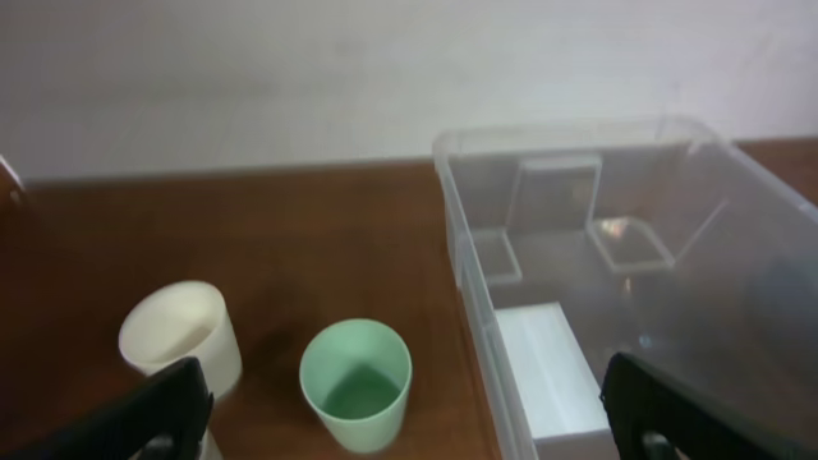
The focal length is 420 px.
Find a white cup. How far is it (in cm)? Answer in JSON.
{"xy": [177, 326], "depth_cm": 35.8}
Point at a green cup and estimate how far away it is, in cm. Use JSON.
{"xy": [355, 359], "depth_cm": 33.6}
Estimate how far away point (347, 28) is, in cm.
50.9
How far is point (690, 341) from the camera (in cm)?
38.1
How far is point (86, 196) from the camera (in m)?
0.590
